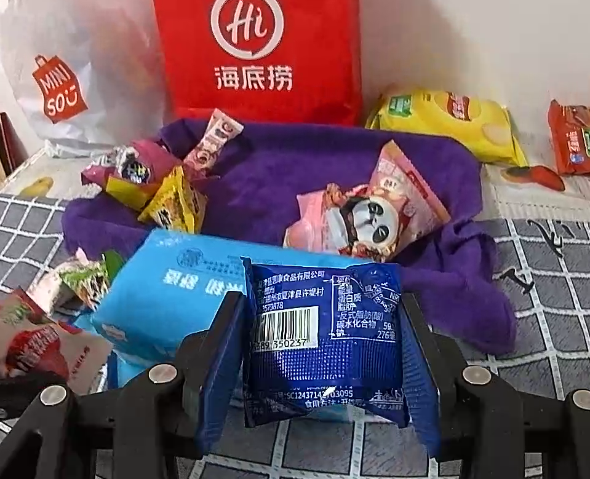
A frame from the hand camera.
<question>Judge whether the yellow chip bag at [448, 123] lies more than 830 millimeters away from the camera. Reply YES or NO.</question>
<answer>NO.</answer>
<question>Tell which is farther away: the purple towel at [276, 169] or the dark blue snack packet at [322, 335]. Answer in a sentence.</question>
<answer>For the purple towel at [276, 169] versus the dark blue snack packet at [322, 335], the deeper object is the purple towel.</answer>
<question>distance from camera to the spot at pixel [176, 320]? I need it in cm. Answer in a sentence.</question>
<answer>The z-distance from the camera to the spot at pixel [176, 320] is 19.5 centimeters.</answer>
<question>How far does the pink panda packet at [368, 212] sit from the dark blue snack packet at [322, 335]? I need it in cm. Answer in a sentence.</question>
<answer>From the dark blue snack packet at [322, 335] to the pink panda packet at [368, 212] it is 17.0 centimeters.</answer>
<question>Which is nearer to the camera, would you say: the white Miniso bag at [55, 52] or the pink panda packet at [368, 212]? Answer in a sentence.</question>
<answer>Comparing the white Miniso bag at [55, 52] and the pink panda packet at [368, 212], the smaller distance from the camera belongs to the pink panda packet.</answer>
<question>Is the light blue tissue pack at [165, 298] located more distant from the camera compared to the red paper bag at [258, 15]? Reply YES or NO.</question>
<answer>NO.</answer>
